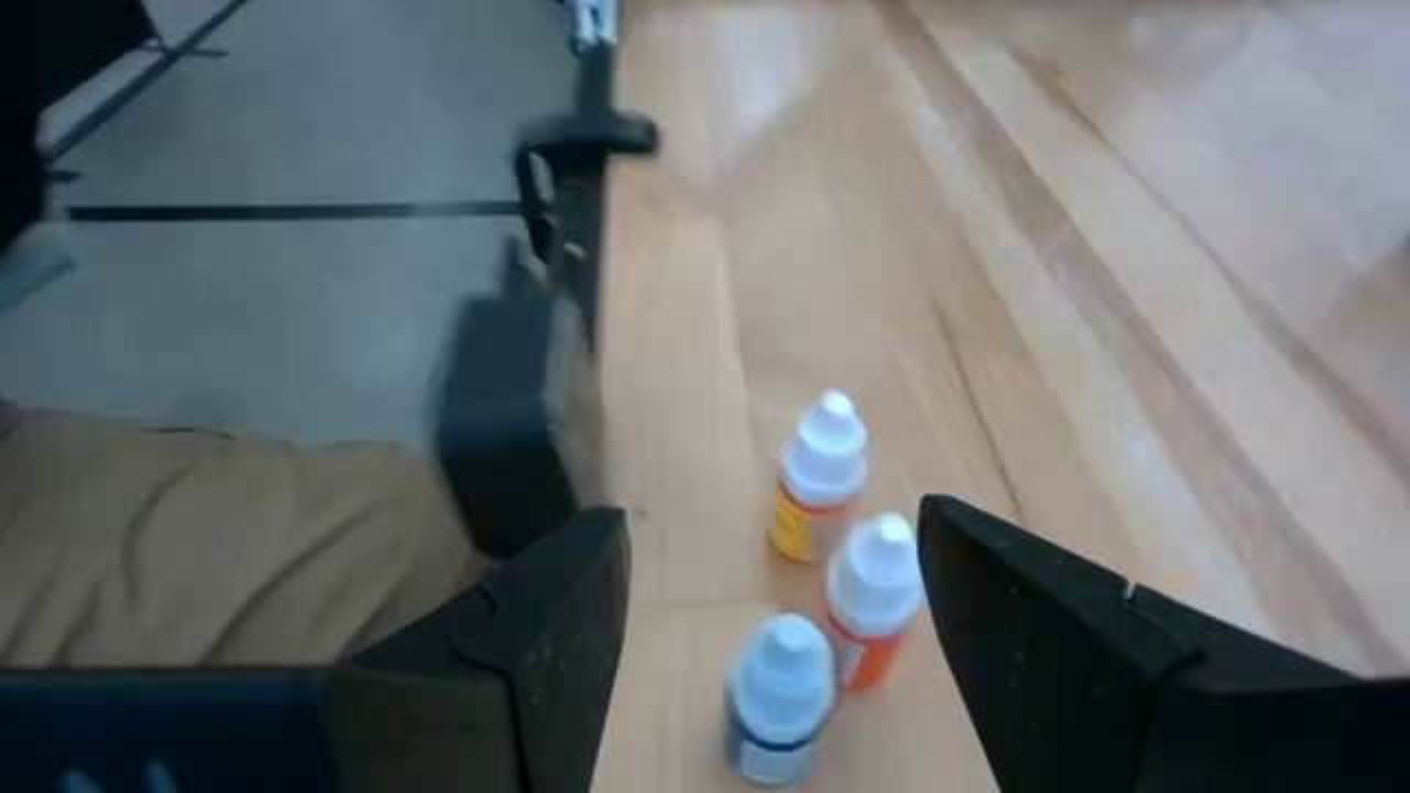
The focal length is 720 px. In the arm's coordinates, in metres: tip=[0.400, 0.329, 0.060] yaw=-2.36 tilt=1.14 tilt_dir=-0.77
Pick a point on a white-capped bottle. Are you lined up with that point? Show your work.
White-capped bottle: at (825, 459)
Where the gripper would land, going straight down: (767, 689)
Gap right in the picture ≈ 0.013 m
Gap up in the picture ≈ 0.033 m
Picture right, in the arm's axes = (cos(yaw), sin(yaw)) = (cos(-2.36), sin(-2.36)) = (-0.710, -0.704)
Picture up, in the arm's axes = (-sin(yaw), cos(yaw)) = (0.704, -0.710)
Move = gap right · picture right + gap up · picture up = 0.013 · (-0.710, -0.704) + 0.033 · (0.704, -0.710) = (0.014, -0.033) m
Target = tip + move = (0.400, 0.329) + (0.014, -0.033) = (0.414, 0.296) m
Distance to move = √(0.014² + (-0.033)²) = 0.036 m
Lined up (within 0.02 m)? 0.036 ≥ 0.02, so no
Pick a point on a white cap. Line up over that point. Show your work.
White cap: at (781, 683)
Where the gripper would land, going straight down: (767, 689)
Gap right in the picture ≈ 0.000 m
Gap up in the picture ≈ -0.016 m
Picture right, in the arm's axes = (cos(yaw), sin(yaw)) = (cos(-2.36), sin(-2.36)) = (-0.710, -0.704)
Picture up, in the arm's axes = (-sin(yaw), cos(yaw)) = (0.704, -0.710)
Move = gap right · picture right + gap up · picture up = 0.000 · (-0.710, -0.704) + (-0.016) · (0.704, -0.710) = (-0.011, 0.011) m
Target = tip + move = (0.400, 0.329) + (-0.011, 0.011) = (0.389, 0.340) m
Distance to move = √((-0.011)² + 0.011²) = 0.016 m
Lined up before moving (within 0.02 m)? 0.016 < 0.02, so yes
